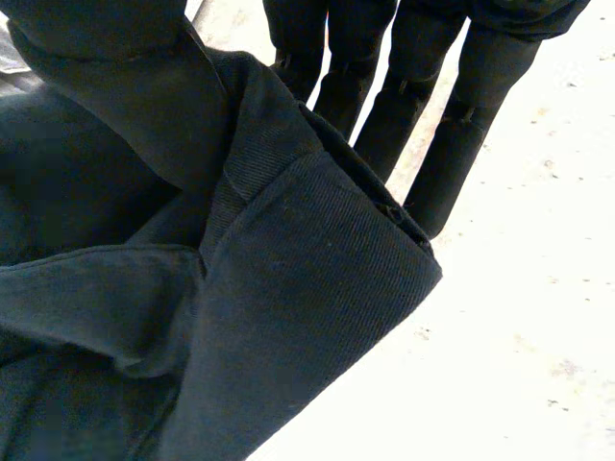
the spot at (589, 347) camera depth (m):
0.53
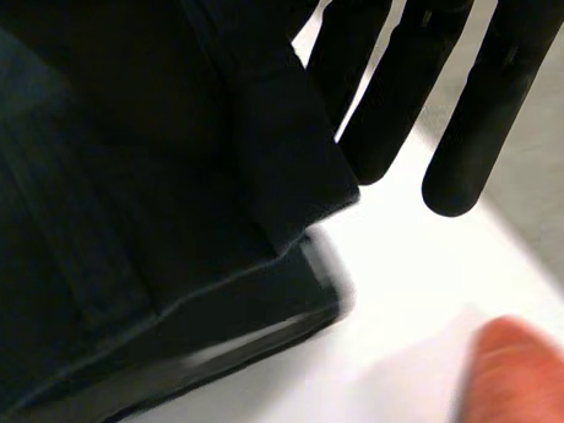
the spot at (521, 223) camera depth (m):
0.56
